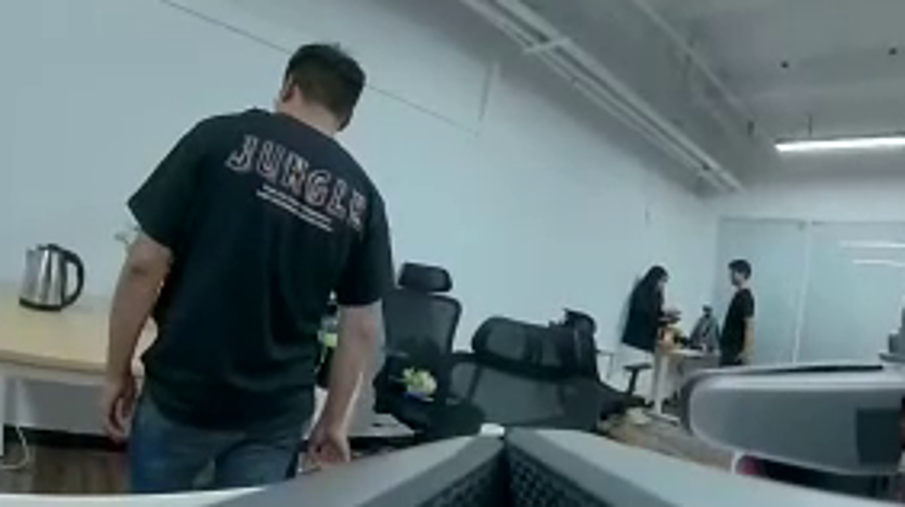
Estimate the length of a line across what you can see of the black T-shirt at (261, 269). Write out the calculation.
Real size: about 46.0 cm
Edge pixels: (172, 278), (389, 257)
Size in pixels = sqrt((389 - 172)^2 + (278 - 257)^2) = 218 px
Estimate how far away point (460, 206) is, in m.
3.268
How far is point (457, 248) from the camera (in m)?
3.249
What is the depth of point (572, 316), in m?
3.528
